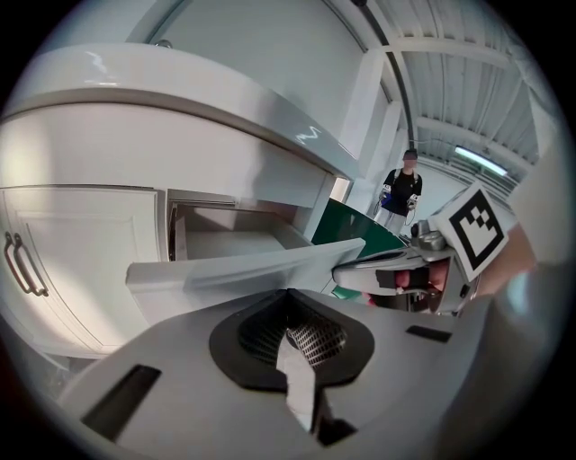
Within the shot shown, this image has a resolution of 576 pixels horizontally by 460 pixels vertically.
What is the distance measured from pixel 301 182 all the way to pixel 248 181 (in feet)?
0.35

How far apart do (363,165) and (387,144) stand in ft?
1.86

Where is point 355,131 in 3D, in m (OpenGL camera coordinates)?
(0.629, 0.874, -1.000)

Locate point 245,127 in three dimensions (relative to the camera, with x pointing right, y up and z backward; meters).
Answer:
(-0.049, 0.120, -0.136)

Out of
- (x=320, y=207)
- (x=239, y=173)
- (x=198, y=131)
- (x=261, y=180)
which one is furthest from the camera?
(x=320, y=207)

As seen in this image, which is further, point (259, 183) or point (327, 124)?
point (327, 124)

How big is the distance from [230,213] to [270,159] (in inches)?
6.47

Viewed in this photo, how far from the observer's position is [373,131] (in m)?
1.42

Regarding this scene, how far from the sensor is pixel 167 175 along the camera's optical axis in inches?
4.75

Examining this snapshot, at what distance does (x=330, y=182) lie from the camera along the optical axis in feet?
1.00

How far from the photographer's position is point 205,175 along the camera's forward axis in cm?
14.9

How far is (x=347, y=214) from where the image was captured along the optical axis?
16.93 inches

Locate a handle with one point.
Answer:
(22, 265)

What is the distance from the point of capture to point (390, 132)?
144.5cm

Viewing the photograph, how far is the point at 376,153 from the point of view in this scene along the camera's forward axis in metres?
1.60

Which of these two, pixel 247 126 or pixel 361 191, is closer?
pixel 247 126

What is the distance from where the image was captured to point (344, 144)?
1077mm

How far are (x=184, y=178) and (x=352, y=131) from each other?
1406 millimetres
